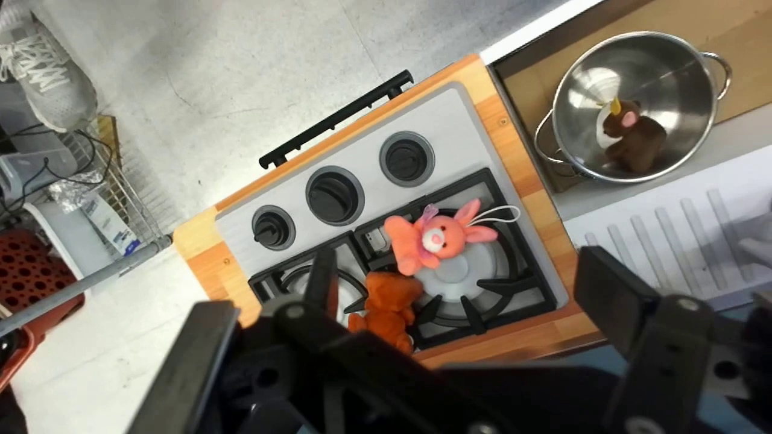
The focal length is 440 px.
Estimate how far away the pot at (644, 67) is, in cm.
34.9
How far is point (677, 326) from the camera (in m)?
0.104
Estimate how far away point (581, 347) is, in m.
0.390
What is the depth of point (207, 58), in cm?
107.6
